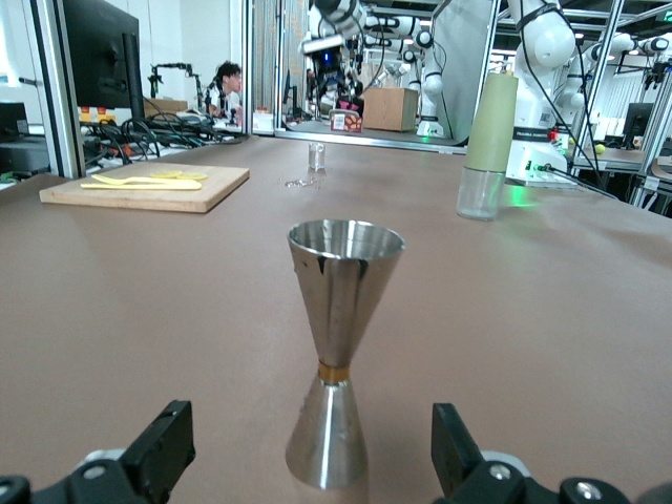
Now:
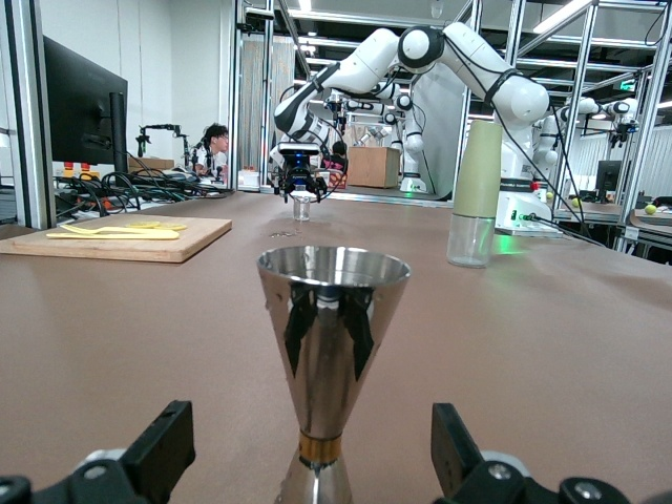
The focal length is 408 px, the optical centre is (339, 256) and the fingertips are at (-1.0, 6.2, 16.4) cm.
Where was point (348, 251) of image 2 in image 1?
[357, 224]
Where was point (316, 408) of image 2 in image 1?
[331, 346]
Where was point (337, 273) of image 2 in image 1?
[349, 242]
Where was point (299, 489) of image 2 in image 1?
[318, 402]
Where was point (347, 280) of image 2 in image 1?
[356, 248]
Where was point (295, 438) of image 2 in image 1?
[314, 367]
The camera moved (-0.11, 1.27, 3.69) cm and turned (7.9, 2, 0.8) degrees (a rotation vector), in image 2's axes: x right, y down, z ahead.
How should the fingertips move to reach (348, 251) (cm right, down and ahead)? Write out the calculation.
Same point in image 1: (357, 224)
Lens distortion: small
With the camera's turn undone = (357, 224) rotated by (-7.9, -2, -0.8) degrees = (343, 280)
Shift in y = 280 - 251 = 29 px
Pixels from centre = 280 - 256 = 24 px
Depth = (focal length * move down - pixels from centre * move ahead) / shift = (408 * 1.27 - 24 * 3.69) / 29 = (518.16 - 88.56) / 29 = 429.6 / 29 = 14.8 cm
Right of the camera = (x - centre x) * depth / focal length = (348 - 339) * 14.8 / 408 = 0.3 cm
Down from the camera = (y - centre y) * depth / focal length = (251 - 256) * 14.8 / 408 = -0.2 cm
Offset = (right, down, depth) - fingertips = (0.3, -0.2, 14.8) - (-1.0, 6.2, 16.4) = (1.3, -6.4, -1.6) cm
Between the fingers? no
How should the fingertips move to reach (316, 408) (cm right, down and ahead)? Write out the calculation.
Same point in image 1: (331, 346)
Lens distortion: small
With the camera's turn undone = (331, 346) rotated by (-7.9, -2, -0.8) degrees = (318, 408)
Shift in x = 318 - 316 = 2 px, too small to triangulate
Depth ≈ 13.4 cm
Right of the camera = (x - centre x) * depth / focal length = (316 - 339) * 13.4 / 408 = -0.8 cm
Down from the camera = (y - centre y) * depth / focal length = (408 - 256) * 13.4 / 408 = 5.0 cm
Offset = (right, down, depth) - fingertips = (-0.8, 5.0, 13.4) - (-1.0, 6.2, 16.4) = (0.2, -1.2, -3.0) cm
Between the fingers? maybe
